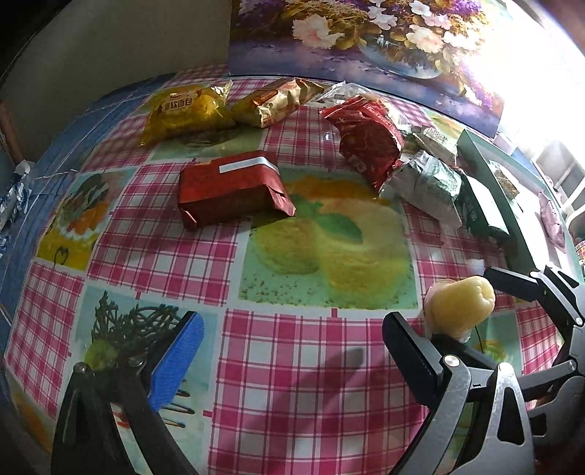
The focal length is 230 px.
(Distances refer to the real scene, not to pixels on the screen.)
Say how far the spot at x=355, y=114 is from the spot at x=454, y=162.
14.7 centimetres
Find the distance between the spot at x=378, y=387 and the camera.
10.2 centimetres
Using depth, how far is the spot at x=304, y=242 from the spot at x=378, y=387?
10.0 centimetres
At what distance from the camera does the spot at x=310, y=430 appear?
8.9 centimetres
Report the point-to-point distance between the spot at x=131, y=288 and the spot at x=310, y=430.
13.9 centimetres
